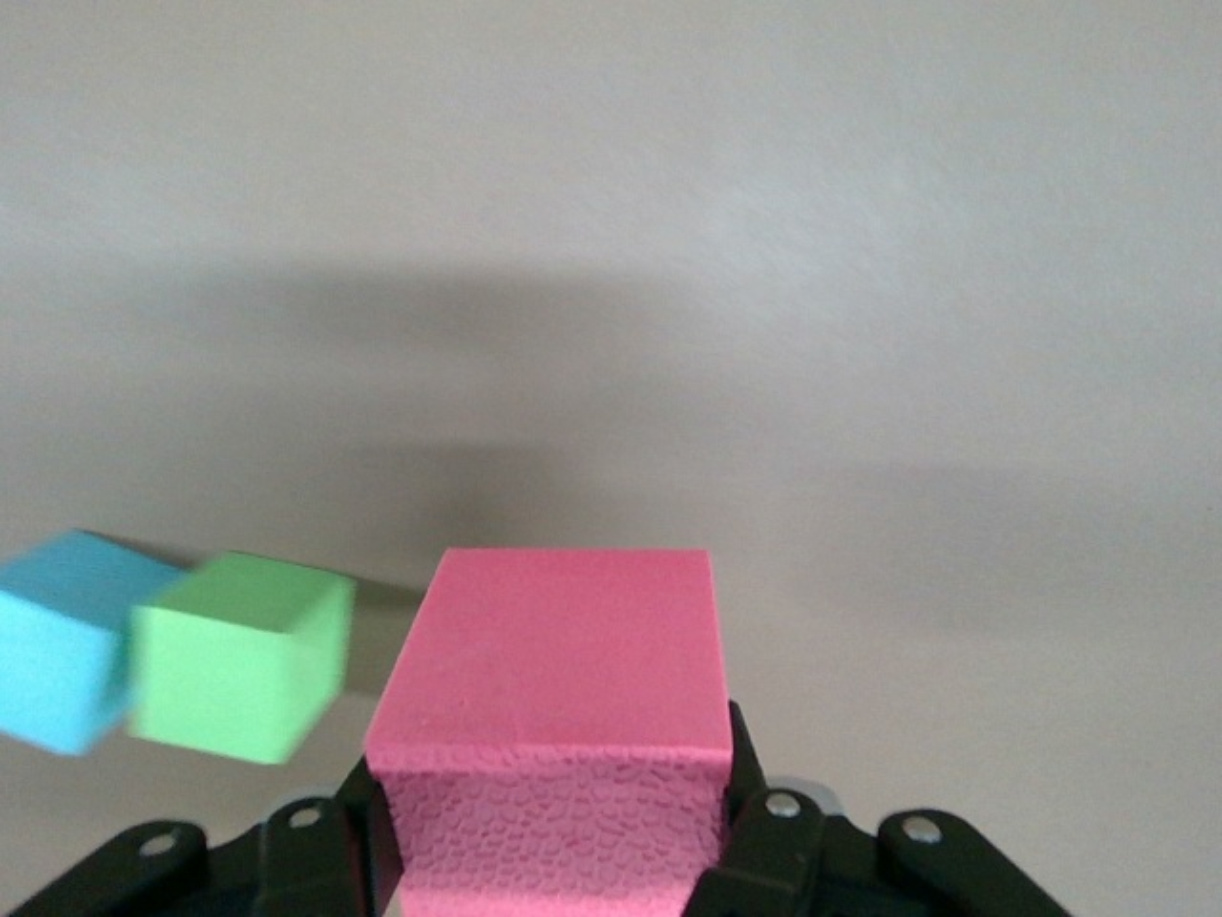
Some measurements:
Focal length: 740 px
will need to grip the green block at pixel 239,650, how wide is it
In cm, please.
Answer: about 9.1cm
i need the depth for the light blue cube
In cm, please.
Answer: about 30.1cm
